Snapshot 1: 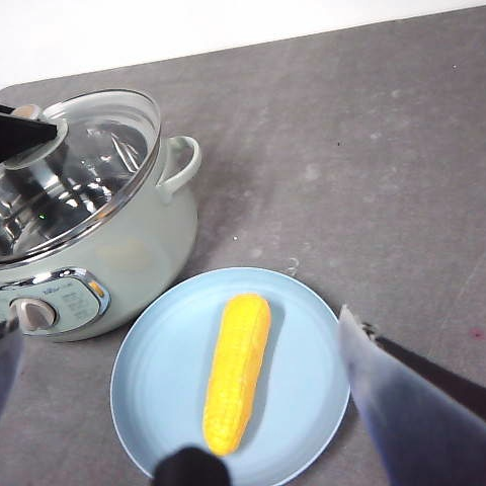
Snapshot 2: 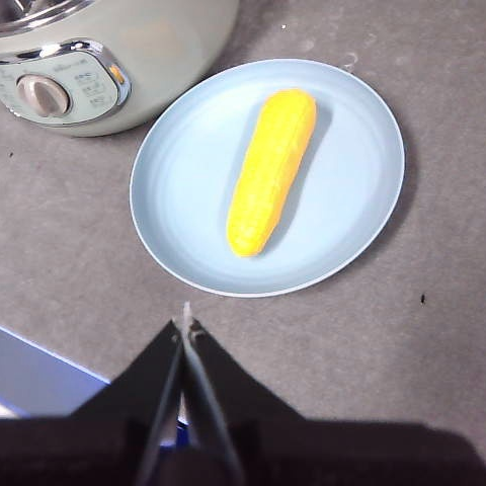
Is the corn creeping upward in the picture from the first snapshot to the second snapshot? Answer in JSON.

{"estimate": "yes"}

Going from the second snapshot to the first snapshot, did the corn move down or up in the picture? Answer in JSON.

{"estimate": "down"}

